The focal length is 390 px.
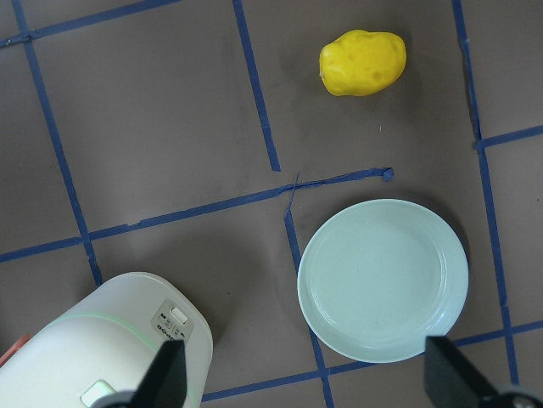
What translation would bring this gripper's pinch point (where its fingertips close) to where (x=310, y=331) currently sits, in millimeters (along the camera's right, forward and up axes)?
(32, 334, -103)

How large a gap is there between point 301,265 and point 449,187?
19.8cm

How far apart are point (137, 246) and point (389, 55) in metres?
0.357

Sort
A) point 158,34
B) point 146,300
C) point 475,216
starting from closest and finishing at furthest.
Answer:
point 146,300 < point 158,34 < point 475,216

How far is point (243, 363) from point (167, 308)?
5.92 inches

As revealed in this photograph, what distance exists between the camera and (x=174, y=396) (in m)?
0.129

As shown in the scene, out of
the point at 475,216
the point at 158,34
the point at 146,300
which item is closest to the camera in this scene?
the point at 146,300

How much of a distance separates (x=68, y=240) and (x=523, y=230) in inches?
21.76

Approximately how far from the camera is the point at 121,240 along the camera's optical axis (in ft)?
1.562

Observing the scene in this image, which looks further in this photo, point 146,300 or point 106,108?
point 106,108

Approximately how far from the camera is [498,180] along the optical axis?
1.521 feet

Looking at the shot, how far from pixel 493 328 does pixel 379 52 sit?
14.44 inches

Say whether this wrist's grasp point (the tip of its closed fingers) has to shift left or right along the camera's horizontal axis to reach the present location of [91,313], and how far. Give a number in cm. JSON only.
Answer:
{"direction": "left", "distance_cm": 17.2}

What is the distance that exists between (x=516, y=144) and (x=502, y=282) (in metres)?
0.168

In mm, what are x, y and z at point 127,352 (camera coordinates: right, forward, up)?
(-122, 320, -123)

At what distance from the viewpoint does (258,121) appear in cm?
45.4

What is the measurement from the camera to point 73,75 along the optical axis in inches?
17.55

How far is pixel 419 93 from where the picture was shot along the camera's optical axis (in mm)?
448

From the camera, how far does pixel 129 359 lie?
31.8 cm

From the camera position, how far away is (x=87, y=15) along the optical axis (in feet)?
1.434

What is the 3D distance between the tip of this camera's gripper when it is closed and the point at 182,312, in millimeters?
295

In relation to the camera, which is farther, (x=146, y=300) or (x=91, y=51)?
(x=91, y=51)

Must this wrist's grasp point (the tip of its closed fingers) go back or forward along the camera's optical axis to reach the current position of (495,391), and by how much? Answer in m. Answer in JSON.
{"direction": "back", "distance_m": 0.047}

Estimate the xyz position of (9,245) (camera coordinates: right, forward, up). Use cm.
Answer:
(-32.6, 47.7, -5.4)

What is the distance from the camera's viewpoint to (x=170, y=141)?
458 mm

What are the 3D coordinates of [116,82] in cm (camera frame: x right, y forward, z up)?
(-18.3, 44.7, 13.6)

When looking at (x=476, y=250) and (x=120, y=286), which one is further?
(x=476, y=250)
